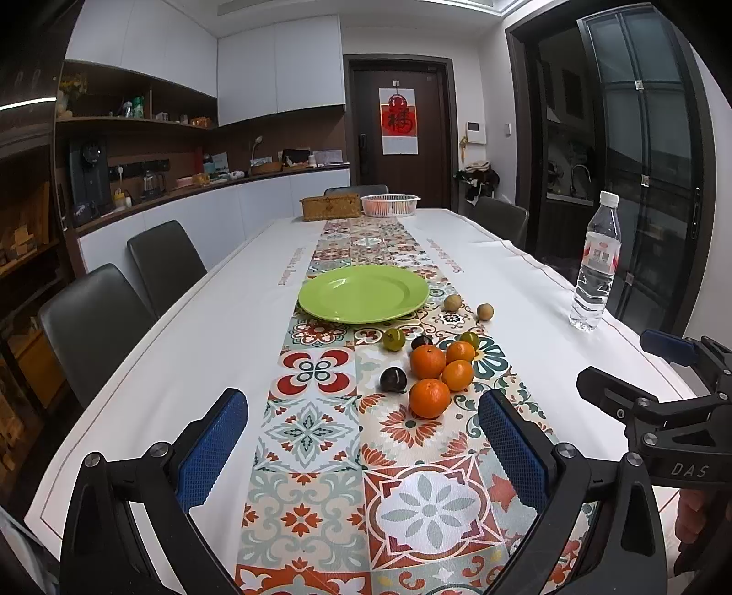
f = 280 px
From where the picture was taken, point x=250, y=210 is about 2.008 meters away.
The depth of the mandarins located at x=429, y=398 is 0.245 meters.
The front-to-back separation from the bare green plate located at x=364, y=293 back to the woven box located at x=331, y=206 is 0.665 meters.
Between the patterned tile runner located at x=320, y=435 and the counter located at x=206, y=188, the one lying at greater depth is the counter.
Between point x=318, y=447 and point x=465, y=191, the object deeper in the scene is point x=465, y=191.
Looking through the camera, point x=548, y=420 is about 0.228 meters away.
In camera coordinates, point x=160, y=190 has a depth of 1.305 meters.
